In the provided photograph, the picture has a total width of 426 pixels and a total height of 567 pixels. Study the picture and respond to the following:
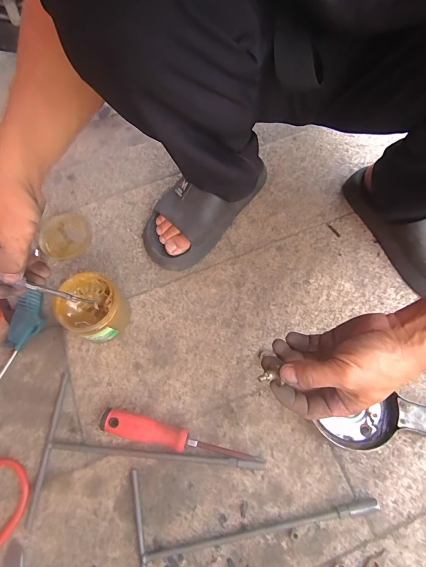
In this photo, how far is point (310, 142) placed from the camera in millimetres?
607

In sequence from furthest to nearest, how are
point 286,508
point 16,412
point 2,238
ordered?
1. point 16,412
2. point 286,508
3. point 2,238

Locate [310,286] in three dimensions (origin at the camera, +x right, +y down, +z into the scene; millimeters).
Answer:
(151, 5, 497)

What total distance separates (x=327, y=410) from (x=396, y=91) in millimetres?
310

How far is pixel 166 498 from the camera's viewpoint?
39.5 centimetres

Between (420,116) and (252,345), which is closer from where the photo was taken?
(420,116)

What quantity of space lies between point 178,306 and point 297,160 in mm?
349

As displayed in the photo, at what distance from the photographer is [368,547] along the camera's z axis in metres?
0.370

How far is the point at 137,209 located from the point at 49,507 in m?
0.444

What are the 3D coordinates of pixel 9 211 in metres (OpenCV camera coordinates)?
(-0.185, -0.065, 0.291)

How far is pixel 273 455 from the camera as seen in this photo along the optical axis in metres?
0.408

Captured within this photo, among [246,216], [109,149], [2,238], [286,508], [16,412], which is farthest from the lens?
[109,149]

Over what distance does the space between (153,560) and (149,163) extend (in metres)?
0.594

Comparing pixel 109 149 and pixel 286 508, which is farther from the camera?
pixel 109 149

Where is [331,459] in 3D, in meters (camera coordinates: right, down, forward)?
(0.149, 0.222, 0.404)

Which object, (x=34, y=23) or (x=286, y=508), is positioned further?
(x=286, y=508)

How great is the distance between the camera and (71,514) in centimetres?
39.1

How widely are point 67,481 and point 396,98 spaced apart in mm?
570

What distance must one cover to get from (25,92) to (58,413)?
14.86 inches

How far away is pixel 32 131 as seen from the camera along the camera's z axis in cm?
30.6

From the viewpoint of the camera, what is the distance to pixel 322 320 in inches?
18.82

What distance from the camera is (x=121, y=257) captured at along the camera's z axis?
0.529 m

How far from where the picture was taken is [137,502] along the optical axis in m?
0.388
